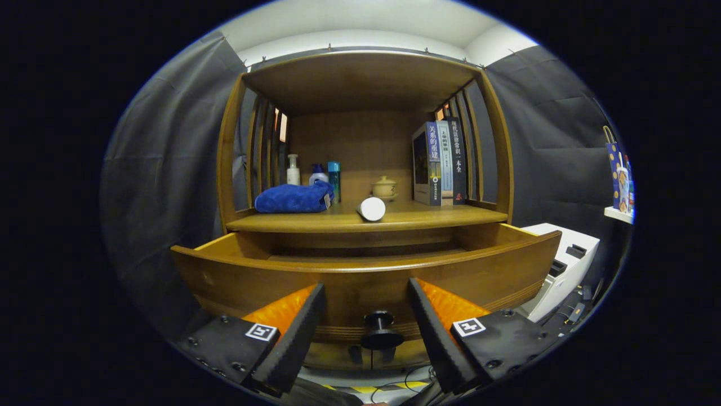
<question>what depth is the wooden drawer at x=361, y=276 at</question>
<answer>Roughly 155 millimetres.</answer>
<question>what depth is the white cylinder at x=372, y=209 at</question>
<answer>Roughly 309 millimetres.</answer>
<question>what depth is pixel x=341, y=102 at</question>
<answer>Roughly 532 millimetres.</answer>
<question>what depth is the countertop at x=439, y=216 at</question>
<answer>Roughly 330 millimetres.</answer>
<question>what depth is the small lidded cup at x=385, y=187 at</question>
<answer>Roughly 558 millimetres.</answer>
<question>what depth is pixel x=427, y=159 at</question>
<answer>Roughly 458 millimetres.</answer>
